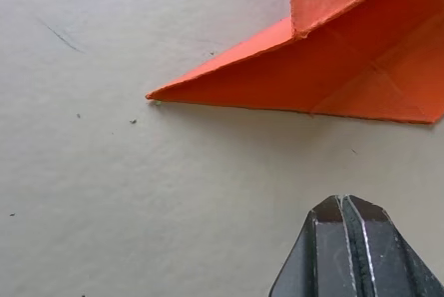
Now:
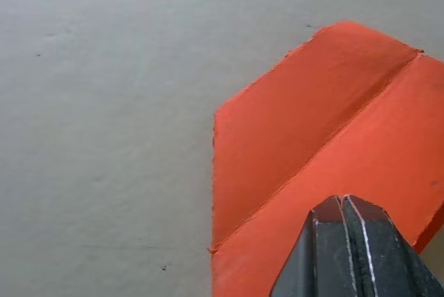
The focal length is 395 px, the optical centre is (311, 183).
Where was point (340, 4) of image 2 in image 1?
out of view
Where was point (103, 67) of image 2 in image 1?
out of view
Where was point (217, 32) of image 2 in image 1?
out of view
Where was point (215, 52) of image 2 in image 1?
out of view
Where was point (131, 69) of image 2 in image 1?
out of view
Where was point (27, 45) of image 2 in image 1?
out of view
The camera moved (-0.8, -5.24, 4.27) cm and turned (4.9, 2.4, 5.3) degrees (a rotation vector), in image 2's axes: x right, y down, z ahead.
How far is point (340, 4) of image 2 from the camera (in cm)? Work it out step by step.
Match in image 1: out of view, so can't triangulate
Estimated depth ≈ 19.4 cm
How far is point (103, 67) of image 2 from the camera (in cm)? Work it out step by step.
Match in image 1: out of view, so can't triangulate
Estimated depth ≈ 14.5 cm
